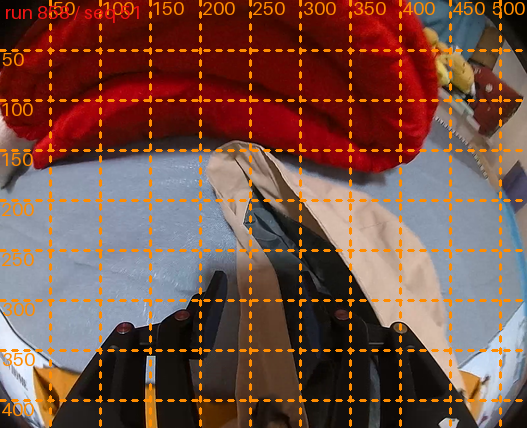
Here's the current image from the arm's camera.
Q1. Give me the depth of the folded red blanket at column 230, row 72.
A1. That's 4.8 inches.

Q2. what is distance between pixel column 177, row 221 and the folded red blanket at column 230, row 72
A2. About 5.2 inches apart.

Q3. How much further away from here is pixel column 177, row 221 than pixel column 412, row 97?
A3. It's 2.8 inches deeper.

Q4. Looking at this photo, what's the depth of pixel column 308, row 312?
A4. Its depth is about 3.4 inches.

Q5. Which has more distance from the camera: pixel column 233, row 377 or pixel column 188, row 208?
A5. Looks like pixel column 188, row 208.

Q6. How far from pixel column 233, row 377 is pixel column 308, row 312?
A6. About 3.5 inches.

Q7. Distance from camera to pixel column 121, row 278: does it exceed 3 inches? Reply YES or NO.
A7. YES

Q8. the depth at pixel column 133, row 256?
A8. About 5.7 inches from the camera.

